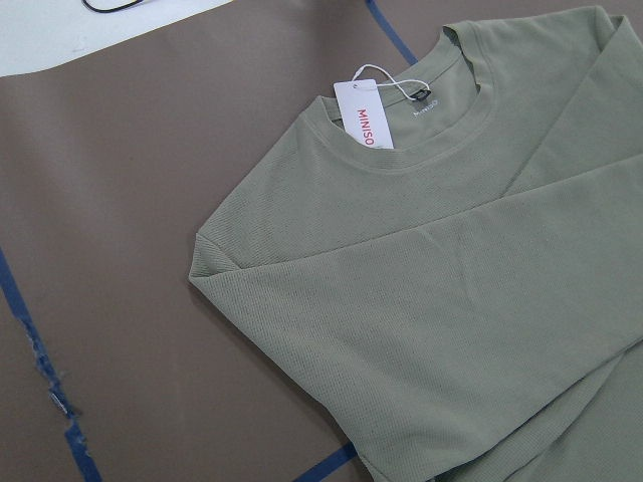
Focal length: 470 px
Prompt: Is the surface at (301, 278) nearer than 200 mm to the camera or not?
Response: Nope.

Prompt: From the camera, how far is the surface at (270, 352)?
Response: 344 mm.

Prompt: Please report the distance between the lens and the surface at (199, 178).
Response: 389 mm.

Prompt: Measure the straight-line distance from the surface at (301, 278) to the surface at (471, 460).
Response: 178 mm.

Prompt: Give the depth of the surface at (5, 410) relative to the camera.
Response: 314 mm.

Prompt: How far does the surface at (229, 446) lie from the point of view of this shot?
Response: 321 mm.

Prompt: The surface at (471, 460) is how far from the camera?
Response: 328 mm.

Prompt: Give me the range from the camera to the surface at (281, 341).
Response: 348 mm.

